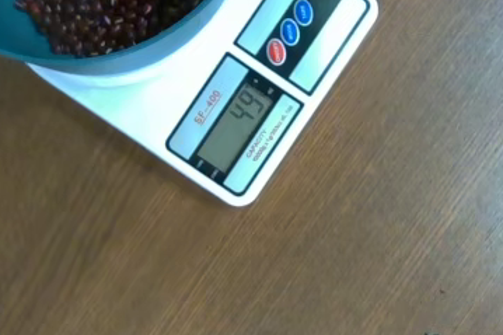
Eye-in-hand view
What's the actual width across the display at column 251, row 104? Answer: 2.0 cm
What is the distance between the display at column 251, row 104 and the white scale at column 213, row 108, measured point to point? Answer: 2.3 cm
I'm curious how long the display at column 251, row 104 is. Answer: 5.1 cm
